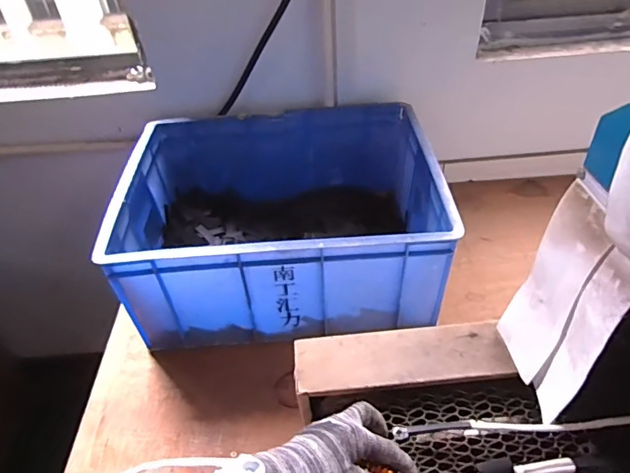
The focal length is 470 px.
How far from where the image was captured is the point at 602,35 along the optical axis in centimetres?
94.8

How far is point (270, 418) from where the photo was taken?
0.721m

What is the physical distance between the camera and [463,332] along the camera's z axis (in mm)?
539

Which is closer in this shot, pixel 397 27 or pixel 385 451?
pixel 385 451

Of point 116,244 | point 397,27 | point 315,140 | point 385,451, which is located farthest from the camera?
point 315,140

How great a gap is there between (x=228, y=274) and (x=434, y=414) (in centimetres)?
34.9

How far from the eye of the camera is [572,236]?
0.407 metres

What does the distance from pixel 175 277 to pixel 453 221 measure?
41.6cm

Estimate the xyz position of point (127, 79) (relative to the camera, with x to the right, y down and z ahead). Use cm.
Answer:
(-38.5, -32.3, 95.8)

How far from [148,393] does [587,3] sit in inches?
42.55

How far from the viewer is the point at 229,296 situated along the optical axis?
72.9 cm

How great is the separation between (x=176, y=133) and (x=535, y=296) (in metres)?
0.733

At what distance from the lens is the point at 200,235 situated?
0.946 m

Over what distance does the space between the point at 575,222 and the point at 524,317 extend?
0.432 ft

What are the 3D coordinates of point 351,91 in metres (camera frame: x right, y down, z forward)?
(0.072, -0.287, 0.923)

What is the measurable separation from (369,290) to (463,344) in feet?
0.747

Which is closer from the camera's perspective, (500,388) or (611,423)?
(611,423)

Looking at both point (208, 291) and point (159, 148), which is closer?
point (208, 291)

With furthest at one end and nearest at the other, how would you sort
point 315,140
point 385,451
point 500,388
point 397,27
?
point 315,140 → point 397,27 → point 500,388 → point 385,451

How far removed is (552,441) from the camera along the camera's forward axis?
46.8cm

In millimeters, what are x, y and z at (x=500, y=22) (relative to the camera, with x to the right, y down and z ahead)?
(372, -428, 934)

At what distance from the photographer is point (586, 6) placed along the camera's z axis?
3.016 ft

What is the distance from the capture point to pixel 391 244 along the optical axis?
0.660m
